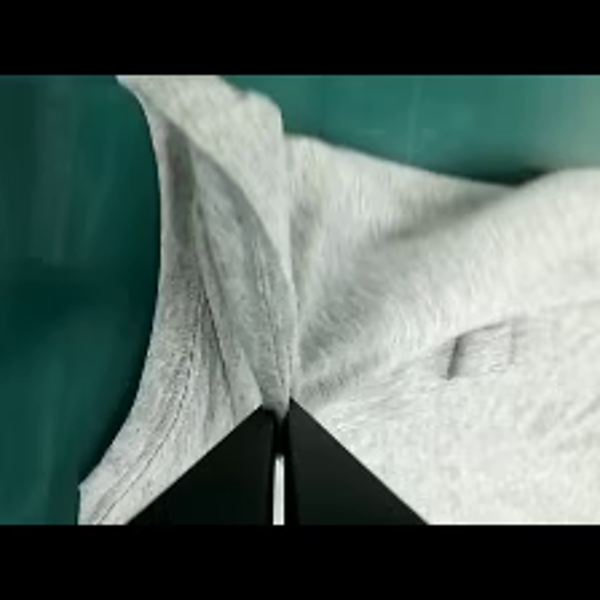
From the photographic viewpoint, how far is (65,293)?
217 millimetres

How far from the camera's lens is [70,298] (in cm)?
21.8

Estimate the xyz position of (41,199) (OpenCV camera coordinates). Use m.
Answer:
(-0.076, -0.036, 0.207)

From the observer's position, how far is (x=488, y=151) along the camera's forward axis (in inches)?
11.61

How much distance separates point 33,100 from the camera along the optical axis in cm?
19.9

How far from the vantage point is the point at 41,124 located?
201 mm

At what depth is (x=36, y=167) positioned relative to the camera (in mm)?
204

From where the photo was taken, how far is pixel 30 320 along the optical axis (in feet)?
0.700

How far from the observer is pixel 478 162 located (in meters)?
0.293

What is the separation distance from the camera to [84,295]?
221 millimetres

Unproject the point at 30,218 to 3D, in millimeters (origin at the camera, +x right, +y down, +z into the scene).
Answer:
(-80, -30, 206)
